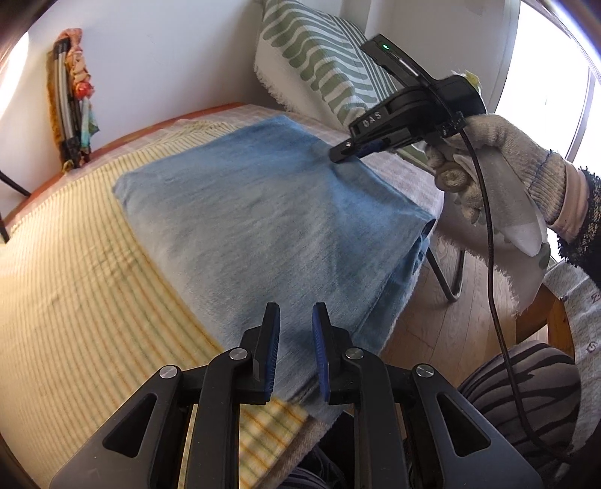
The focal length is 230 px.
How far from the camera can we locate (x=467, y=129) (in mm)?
119

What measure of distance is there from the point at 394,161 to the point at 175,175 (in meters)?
0.402

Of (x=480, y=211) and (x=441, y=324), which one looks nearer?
(x=480, y=211)

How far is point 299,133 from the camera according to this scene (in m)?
0.254

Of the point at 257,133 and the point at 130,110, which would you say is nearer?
the point at 257,133

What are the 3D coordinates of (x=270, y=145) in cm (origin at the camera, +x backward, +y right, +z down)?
(-23.4, -3.0, -11.0)

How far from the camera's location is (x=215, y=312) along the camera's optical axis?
0.131 metres

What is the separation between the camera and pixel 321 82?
0.470 m

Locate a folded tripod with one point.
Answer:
(70, 113)

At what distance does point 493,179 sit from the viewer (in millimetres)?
123

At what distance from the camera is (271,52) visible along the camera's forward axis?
1.514 feet

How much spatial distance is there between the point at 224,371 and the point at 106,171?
0.366 m

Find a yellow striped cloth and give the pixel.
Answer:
[83,293]

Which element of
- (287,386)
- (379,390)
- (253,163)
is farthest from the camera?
(253,163)

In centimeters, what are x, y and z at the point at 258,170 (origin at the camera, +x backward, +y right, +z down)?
(-20.7, -3.7, -7.2)

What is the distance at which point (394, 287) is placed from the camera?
16.1 centimetres

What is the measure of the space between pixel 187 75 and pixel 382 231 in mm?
576

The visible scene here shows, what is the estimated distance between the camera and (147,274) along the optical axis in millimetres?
163

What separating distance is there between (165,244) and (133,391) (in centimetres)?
10.9
